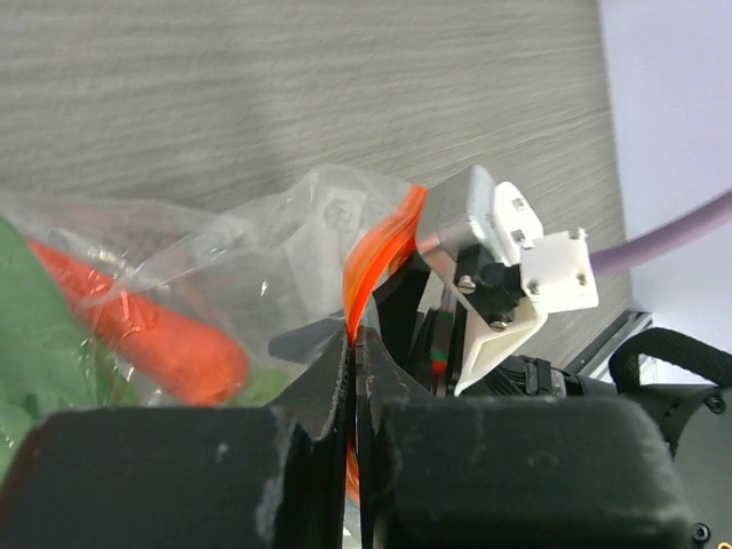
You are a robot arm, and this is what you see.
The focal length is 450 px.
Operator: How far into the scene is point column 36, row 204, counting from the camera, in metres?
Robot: Looks like 0.224 m.
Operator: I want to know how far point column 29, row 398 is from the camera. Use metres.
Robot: The camera is 0.216 m from point column 29, row 398.
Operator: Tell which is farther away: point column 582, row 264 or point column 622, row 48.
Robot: It would be point column 622, row 48.
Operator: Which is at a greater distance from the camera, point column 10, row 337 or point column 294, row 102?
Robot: Point column 294, row 102.
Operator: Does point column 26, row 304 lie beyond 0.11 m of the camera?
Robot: Yep
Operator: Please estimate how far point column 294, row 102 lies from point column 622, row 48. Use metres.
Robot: Estimated: 0.546 m.
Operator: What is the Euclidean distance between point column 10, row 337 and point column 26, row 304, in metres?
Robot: Looks like 0.017 m.
